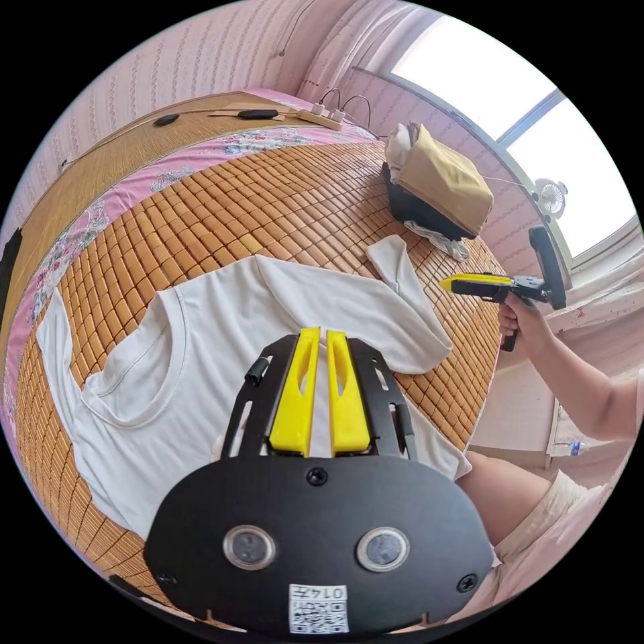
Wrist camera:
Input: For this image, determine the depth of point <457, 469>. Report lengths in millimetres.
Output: 288 mm or so.
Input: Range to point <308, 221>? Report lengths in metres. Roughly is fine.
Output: Around 0.32 m.
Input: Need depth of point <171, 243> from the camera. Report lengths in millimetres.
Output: Point <171, 243> sits about 228 mm away.
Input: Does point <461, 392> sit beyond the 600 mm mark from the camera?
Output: no
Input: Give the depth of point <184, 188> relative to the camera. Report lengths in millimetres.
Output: Maybe 257 mm.
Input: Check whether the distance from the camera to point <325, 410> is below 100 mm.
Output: no
